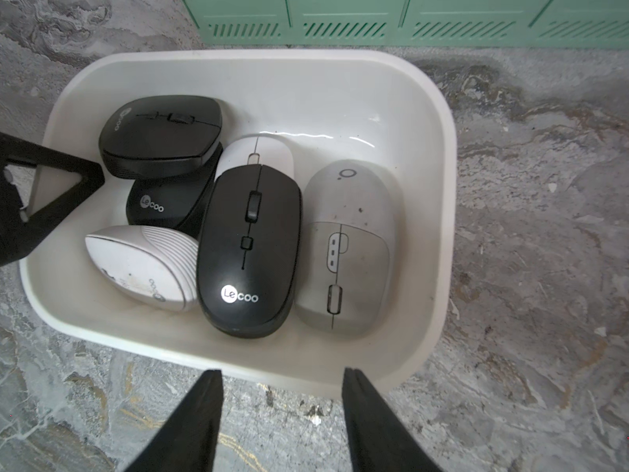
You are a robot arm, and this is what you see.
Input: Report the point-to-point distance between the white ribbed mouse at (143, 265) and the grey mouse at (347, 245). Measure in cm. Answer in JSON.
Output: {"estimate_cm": 13.0}
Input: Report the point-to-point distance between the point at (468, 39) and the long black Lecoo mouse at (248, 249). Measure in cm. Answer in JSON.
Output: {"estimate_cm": 21.0}
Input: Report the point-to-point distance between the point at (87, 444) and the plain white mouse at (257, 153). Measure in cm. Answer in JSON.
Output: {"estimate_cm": 25.6}
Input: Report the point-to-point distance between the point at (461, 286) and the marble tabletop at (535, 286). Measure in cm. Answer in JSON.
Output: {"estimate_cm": 4.4}
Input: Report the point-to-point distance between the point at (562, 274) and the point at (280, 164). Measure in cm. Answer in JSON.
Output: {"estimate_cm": 19.4}
